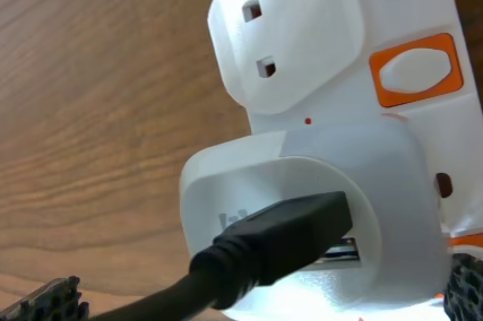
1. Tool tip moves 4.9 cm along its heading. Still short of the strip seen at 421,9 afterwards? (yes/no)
No.
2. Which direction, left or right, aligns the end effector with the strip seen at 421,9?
right
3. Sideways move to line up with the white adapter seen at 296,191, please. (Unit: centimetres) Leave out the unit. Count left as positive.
-1.1
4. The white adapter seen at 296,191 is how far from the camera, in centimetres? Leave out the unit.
8.0
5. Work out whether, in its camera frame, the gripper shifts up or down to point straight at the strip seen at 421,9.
up
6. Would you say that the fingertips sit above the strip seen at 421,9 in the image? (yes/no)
No.
